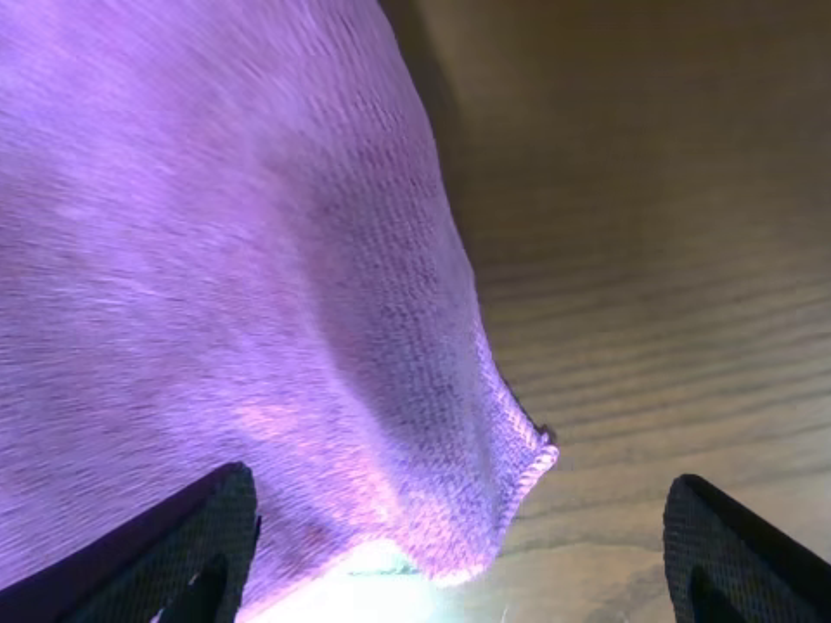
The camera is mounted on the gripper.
gap fingertips the cloth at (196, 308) (centimeters) = 8.6
